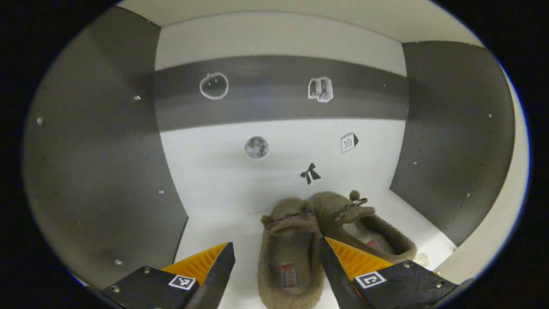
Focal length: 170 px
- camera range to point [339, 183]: 13.1 in.
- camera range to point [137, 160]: 6.5 in.
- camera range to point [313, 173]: 12.3 in.
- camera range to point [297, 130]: 10.8 in.
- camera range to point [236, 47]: 7.9 in.
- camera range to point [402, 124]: 11.7 in.
